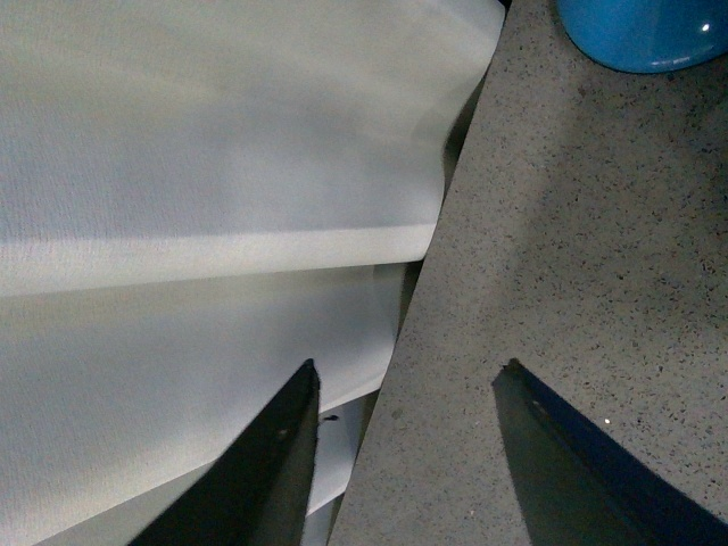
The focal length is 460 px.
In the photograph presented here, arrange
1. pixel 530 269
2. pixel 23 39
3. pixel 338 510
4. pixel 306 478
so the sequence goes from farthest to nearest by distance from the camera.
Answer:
pixel 338 510, pixel 530 269, pixel 23 39, pixel 306 478

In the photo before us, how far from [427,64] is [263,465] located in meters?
0.326

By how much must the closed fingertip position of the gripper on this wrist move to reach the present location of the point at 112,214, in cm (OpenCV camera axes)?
(-11.5, -4.9, 8.8)

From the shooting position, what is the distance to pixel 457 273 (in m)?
0.377

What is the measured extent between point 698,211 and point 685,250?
0.024m

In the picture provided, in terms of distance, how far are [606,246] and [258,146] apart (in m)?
0.230

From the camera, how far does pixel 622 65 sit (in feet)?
0.918

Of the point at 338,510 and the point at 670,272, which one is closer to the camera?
the point at 670,272

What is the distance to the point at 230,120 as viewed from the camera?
0.248 meters

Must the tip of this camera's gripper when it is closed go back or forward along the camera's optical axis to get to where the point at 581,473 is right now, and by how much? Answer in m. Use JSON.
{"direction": "back", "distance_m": 0.032}

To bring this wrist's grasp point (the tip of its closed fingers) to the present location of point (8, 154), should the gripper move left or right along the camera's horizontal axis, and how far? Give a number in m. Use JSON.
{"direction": "left", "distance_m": 0.137}

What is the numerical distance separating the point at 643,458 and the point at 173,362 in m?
0.306

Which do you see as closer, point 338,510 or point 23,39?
point 23,39

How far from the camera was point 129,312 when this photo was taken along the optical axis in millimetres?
271

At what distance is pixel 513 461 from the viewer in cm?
9.2

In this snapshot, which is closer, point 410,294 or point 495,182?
point 495,182

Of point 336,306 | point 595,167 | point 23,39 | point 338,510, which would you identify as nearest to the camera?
point 23,39

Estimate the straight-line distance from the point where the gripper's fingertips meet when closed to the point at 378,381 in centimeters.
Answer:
34.4

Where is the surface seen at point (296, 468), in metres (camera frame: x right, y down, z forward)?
(-0.012, 0.032, 0.078)

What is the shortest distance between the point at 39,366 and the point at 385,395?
11.46 inches

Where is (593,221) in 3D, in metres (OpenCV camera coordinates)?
(0.154, -0.039, 0.304)

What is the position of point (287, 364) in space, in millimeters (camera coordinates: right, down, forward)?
(-58, 63, 341)

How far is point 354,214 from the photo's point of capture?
30.3 cm

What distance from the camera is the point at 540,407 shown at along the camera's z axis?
83mm

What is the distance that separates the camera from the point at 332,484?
468mm

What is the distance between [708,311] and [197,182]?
294mm

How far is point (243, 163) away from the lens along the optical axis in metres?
0.242
